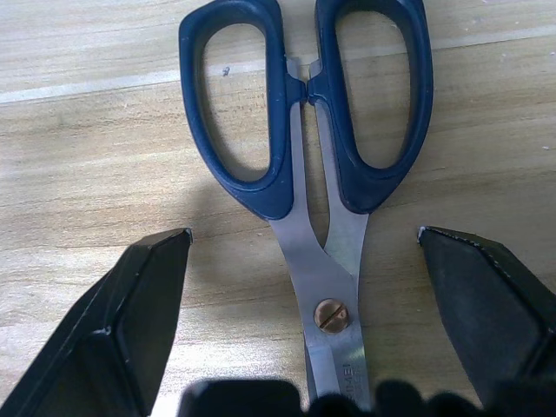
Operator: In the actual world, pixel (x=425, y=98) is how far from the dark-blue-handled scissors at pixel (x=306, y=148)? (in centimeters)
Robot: 4.1
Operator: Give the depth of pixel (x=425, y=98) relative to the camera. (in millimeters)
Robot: 108
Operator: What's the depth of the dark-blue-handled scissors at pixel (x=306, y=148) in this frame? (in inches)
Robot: 4.5
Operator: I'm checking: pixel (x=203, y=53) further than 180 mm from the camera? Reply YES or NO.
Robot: NO
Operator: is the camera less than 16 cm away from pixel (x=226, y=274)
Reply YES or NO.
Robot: YES
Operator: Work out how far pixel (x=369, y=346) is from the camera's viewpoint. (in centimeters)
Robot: 10.4
